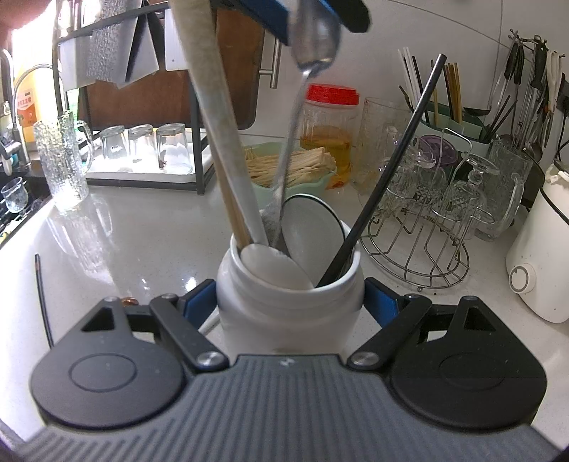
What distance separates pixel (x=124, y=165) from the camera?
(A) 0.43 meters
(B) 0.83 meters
A

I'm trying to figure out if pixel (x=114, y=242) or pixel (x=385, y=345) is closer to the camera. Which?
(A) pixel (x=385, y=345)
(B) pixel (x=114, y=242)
A

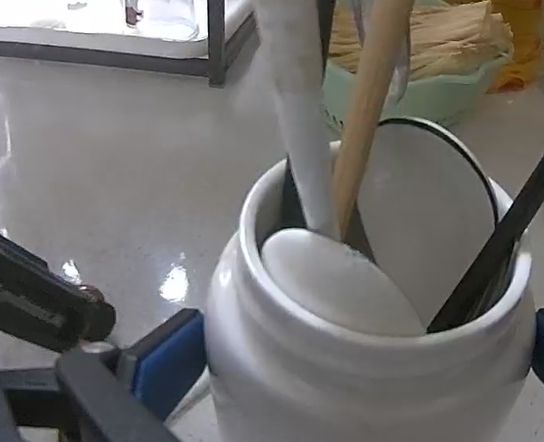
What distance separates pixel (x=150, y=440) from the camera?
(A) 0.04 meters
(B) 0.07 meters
B

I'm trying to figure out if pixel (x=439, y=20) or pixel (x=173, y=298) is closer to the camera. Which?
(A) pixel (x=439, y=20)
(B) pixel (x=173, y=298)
B

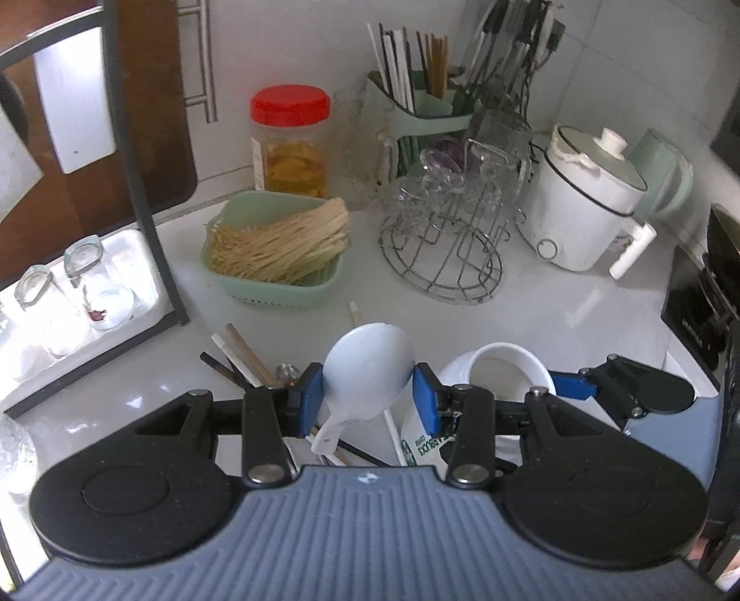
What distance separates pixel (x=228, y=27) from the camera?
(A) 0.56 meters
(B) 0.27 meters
B

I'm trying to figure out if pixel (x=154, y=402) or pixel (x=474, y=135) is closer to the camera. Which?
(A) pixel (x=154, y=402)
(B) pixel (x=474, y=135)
A

